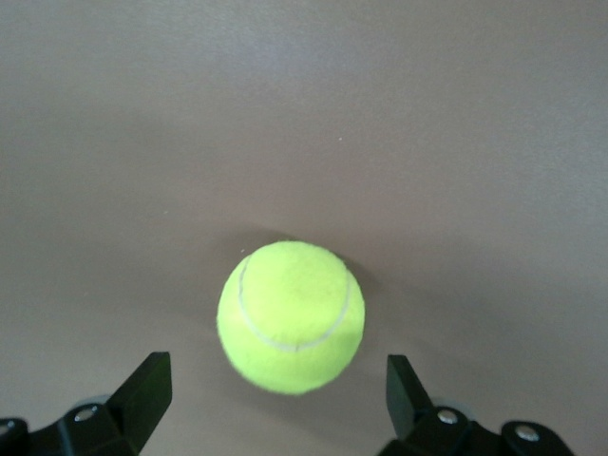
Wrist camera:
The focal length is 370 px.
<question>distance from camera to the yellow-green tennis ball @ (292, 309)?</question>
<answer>15.0 cm</answer>
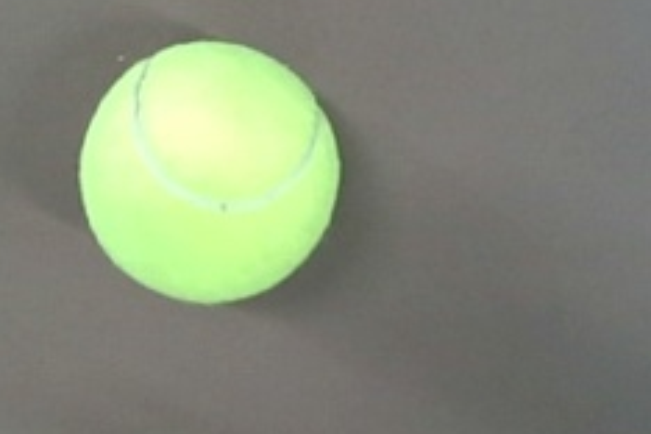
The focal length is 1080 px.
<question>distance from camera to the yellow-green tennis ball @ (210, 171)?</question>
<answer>26.4 cm</answer>
